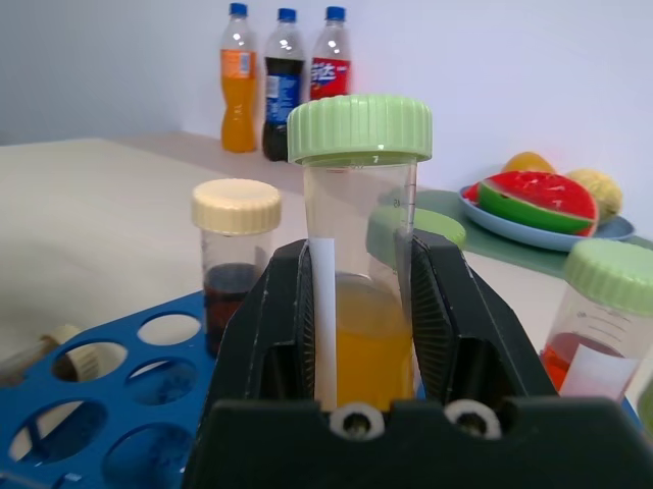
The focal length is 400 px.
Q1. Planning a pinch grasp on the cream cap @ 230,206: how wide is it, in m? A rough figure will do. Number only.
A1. 0.03

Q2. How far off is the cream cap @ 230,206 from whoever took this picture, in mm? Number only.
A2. 137

